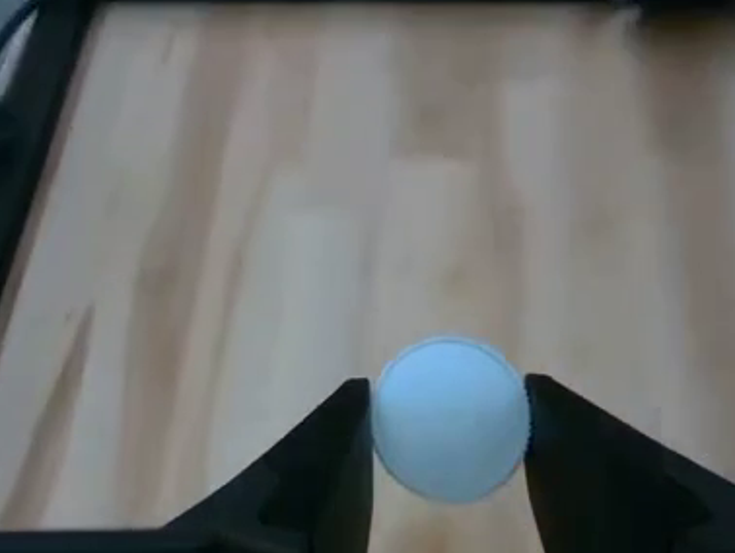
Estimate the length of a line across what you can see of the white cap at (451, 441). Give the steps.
Physical size ≈ 2.4 cm
Edge pixels: (451, 337), (451, 501)
Size in the image = 501 - 337 = 164 px
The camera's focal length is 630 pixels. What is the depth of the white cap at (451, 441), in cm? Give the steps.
Depth = focal length · physical size / size in the image = 630 · 2.4 / 164 = 9.2 cm
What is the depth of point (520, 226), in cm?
30.5
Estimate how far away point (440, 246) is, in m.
0.303
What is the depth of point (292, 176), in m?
0.324
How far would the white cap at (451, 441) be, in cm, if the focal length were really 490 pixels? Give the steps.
Depth = focal length · physical size / size in the image = 490 · 2.4 / 164 = 7.2 cm
